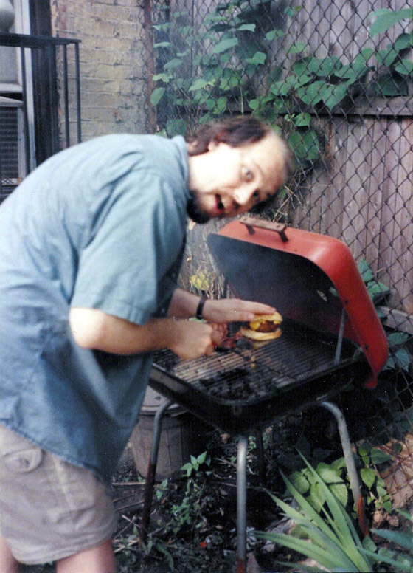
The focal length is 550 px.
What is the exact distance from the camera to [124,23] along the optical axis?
518 centimetres

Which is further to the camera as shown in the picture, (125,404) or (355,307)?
(355,307)

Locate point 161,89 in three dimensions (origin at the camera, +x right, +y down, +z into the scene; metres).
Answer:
(-0.41, -1.81, 5.09)

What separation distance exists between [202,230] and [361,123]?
207 cm

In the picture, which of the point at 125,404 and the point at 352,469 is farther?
the point at 352,469

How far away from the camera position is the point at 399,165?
133 inches

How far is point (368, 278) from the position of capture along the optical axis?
3592 millimetres

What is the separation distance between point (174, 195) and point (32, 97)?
3780mm

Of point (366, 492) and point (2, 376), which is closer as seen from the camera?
point (2, 376)

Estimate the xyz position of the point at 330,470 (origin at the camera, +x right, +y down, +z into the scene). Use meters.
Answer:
(0.68, 1.01, 3.04)

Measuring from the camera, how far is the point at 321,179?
394 cm

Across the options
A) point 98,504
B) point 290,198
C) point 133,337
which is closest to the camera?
point 133,337

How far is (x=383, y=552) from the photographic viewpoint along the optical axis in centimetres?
261

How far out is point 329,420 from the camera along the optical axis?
11.7 ft

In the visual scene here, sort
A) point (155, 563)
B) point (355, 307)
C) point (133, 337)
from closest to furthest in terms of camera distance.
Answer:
1. point (133, 337)
2. point (355, 307)
3. point (155, 563)

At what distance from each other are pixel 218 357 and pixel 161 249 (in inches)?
49.0

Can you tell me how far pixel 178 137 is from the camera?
191 centimetres

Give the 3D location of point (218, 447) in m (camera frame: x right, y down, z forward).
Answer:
(0.08, 1.10, 3.79)

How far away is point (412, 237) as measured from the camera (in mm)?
3363

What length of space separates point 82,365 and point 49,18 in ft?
13.1

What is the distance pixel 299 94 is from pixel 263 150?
221cm

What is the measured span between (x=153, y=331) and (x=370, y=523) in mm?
2049

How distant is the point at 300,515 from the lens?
252 centimetres
